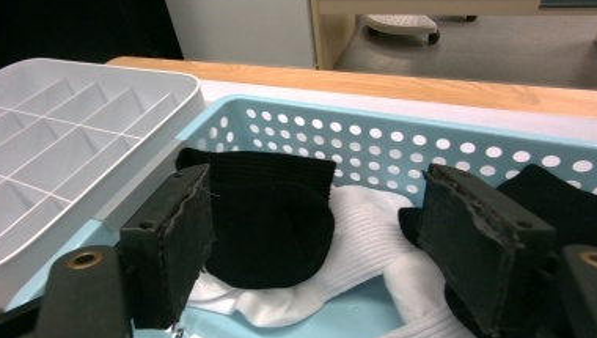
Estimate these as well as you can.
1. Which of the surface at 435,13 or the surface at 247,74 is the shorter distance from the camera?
The surface at 247,74
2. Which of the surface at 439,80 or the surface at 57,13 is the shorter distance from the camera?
The surface at 439,80
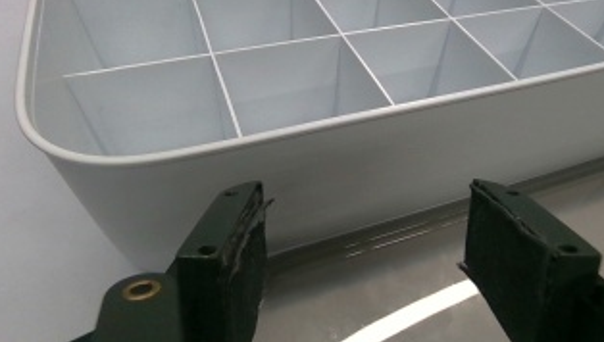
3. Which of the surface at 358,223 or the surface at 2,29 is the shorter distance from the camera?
The surface at 358,223
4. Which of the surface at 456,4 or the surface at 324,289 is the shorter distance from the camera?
The surface at 324,289
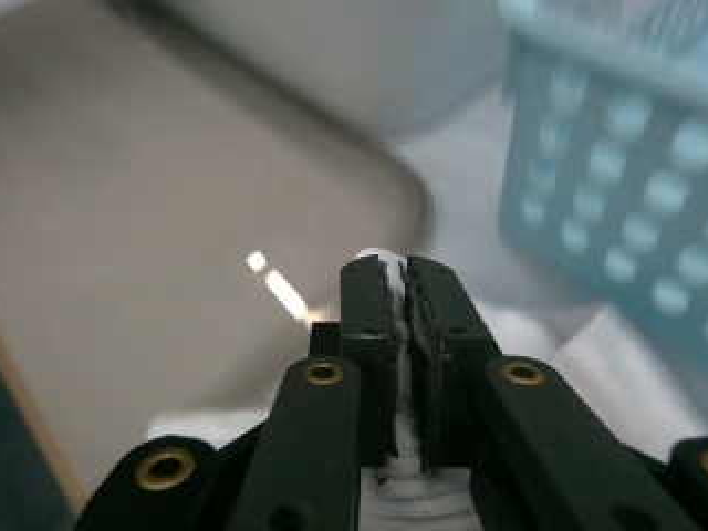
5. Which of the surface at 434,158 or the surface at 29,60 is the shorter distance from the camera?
The surface at 434,158
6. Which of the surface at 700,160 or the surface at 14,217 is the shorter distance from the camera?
The surface at 700,160
